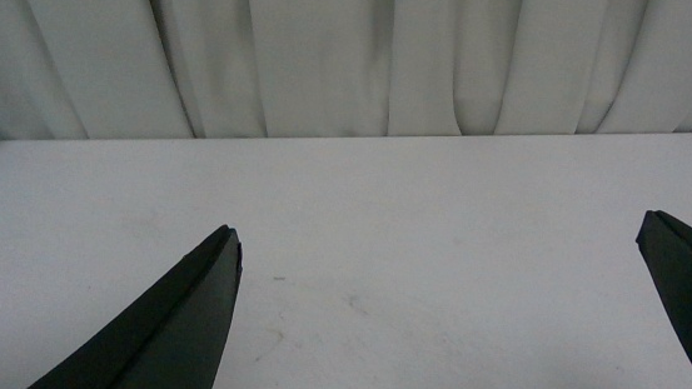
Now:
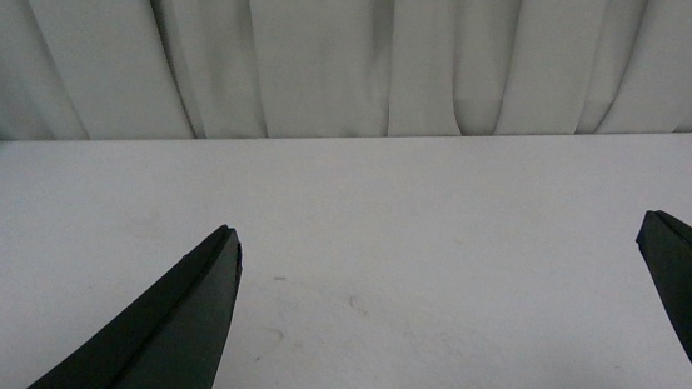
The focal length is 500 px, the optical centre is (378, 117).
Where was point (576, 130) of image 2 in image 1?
[576, 130]
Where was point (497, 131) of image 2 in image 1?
[497, 131]
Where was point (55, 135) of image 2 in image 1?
[54, 135]
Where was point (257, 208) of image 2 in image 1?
[256, 208]
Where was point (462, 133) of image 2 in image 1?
[462, 132]
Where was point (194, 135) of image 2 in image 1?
[193, 135]
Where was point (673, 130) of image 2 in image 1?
[674, 130]
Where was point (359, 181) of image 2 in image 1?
[359, 181]
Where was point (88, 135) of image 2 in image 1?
[87, 135]
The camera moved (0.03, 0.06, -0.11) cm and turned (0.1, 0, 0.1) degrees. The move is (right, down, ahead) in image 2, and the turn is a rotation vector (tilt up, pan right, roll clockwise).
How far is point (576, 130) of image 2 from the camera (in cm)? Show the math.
In image 1: (576, 130)
Lens distortion: small
Corrected for the turn = (576, 130) rotated by (-0.1, 0, -0.1) degrees = (576, 131)
Disparity in y = 131 - 130 = 1 px, too small to triangulate
Estimated depth ≈ 61.9 cm
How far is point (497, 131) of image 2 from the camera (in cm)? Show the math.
In image 1: (497, 131)
Lens distortion: small
Corrected for the turn = (497, 131) rotated by (-0.1, 0, -0.1) degrees = (497, 132)
Disparity in y = 132 - 131 = 1 px, too small to triangulate
Estimated depth ≈ 61.7 cm
